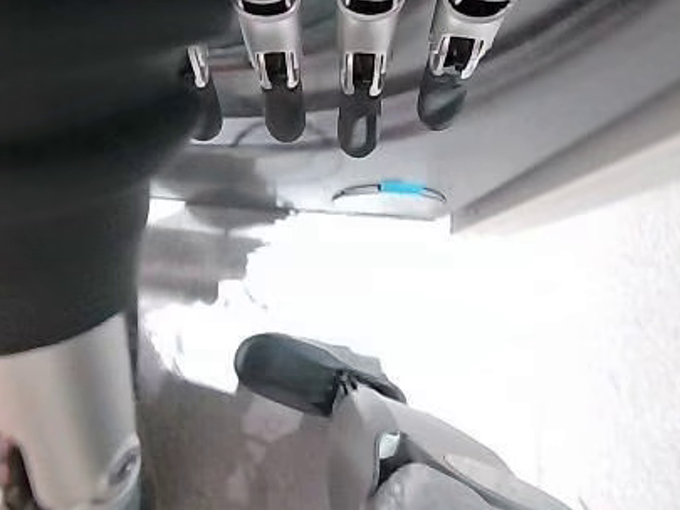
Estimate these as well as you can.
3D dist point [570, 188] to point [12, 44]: 38.4 cm
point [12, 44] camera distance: 4.9 cm
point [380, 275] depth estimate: 61.2 cm
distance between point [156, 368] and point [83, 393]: 52.7 cm
